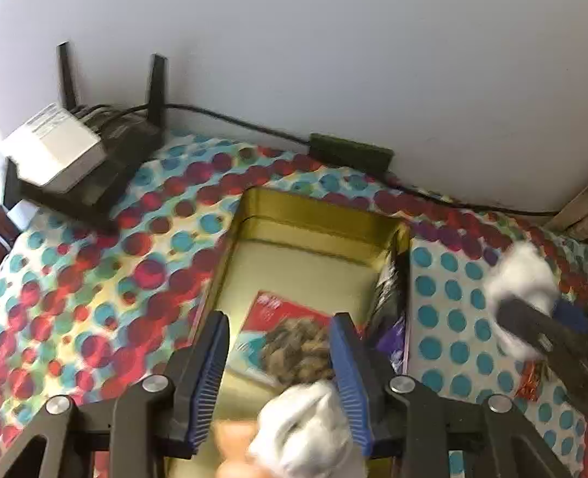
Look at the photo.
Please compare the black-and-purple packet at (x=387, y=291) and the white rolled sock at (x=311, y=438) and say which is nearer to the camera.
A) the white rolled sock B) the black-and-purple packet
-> A
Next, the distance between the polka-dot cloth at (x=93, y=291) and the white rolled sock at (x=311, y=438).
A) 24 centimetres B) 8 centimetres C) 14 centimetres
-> A
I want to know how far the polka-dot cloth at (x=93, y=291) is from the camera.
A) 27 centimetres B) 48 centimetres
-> A
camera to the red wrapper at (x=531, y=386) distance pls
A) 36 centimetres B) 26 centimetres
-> B
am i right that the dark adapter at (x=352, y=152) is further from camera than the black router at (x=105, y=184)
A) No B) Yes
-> B
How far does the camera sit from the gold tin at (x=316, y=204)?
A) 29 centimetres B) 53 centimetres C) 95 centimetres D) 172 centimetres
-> A
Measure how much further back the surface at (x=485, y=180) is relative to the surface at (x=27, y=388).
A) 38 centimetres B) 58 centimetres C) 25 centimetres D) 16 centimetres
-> D
